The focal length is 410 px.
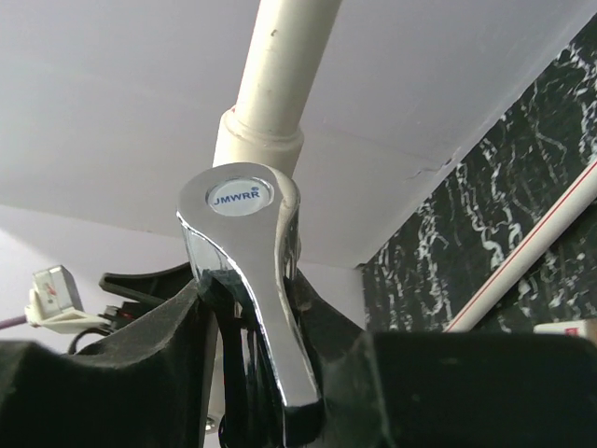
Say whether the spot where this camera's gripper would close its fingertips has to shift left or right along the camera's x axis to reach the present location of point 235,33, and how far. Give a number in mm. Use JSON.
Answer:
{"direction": "left", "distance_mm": 69}

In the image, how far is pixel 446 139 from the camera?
0.675 m

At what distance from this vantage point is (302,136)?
159 millimetres

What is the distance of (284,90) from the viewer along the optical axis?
5.46 inches

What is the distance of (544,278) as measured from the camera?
1.568ft

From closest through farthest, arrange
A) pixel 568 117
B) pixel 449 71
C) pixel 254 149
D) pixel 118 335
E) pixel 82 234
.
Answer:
pixel 118 335 → pixel 254 149 → pixel 568 117 → pixel 449 71 → pixel 82 234

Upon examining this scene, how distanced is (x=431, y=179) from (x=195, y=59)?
1.472 feet

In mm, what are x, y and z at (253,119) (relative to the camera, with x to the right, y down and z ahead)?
(-17, -38, 146)

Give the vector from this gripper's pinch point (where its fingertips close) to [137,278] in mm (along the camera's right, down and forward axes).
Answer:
(-102, 22, 145)

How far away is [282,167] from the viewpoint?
15.6 cm

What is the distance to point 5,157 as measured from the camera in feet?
2.425

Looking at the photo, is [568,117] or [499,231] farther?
[499,231]

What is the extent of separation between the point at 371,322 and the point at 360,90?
48.4 centimetres

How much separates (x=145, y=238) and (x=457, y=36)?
727mm

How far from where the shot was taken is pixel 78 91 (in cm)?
62.1

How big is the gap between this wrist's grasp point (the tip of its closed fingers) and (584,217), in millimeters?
440

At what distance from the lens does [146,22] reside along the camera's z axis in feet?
1.747

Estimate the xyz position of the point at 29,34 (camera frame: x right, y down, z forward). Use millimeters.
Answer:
(-382, -269, 545)

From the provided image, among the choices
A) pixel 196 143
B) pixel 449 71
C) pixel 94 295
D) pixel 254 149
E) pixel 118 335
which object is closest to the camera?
pixel 118 335

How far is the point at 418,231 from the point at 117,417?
75.2 cm

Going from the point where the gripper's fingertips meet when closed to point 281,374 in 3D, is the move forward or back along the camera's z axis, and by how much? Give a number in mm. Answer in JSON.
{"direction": "back", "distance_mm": 71}

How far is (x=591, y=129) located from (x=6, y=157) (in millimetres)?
926

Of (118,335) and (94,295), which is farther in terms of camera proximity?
(94,295)

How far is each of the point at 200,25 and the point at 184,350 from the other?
55.5 centimetres

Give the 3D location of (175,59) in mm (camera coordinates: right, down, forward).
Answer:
(-178, -239, 575)

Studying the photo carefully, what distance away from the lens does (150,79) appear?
60.1 centimetres

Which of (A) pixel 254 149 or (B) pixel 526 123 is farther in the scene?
(B) pixel 526 123
